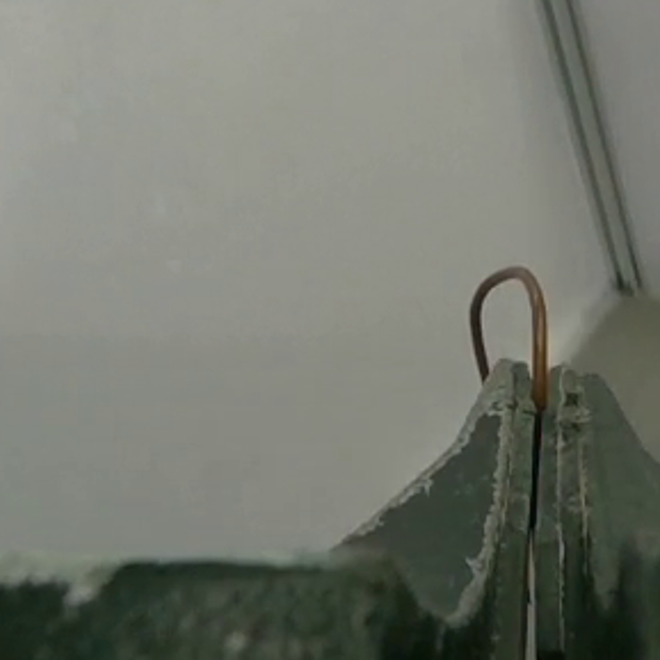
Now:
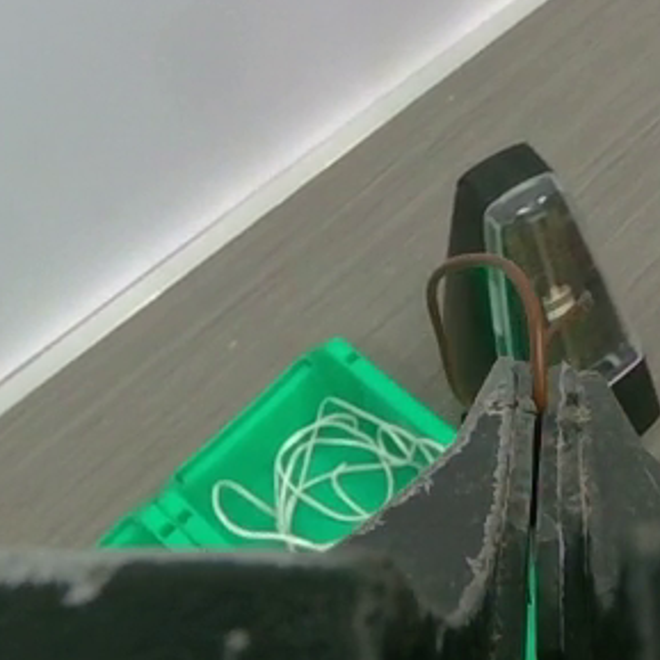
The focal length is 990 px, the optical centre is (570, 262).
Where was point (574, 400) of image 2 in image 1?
on the gripper
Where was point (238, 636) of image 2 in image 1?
on the gripper
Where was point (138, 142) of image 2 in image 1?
out of view
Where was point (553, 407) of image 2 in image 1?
on the gripper
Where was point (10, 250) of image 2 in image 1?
out of view
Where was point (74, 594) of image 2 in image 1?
on the gripper
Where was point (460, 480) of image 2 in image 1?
on the gripper
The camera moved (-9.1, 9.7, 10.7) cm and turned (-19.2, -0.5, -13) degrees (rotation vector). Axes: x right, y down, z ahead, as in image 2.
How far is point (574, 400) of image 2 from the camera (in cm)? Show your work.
Same point in image 1: it moves with the camera, so can't triangulate
Estimated depth ≈ 12.5 cm
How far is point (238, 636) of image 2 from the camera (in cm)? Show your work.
Same point in image 1: it moves with the camera, so can't triangulate
Estimated depth ≈ 3.2 cm
